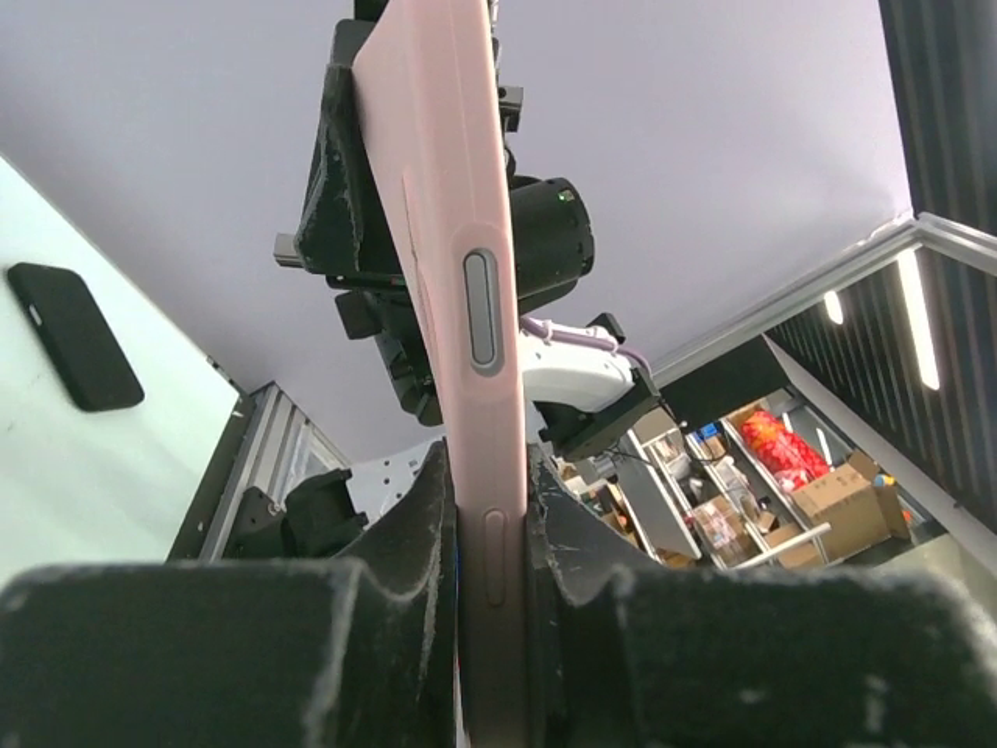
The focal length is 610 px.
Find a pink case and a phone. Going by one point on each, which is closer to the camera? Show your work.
Pink case: pixel (424, 70), depth ≈ 8.7 cm
Phone: pixel (56, 303), depth ≈ 56.2 cm
Depths: 8.7 < 56.2
Answer: pink case
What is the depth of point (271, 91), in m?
0.685
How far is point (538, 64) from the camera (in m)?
0.715
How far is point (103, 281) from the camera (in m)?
0.658
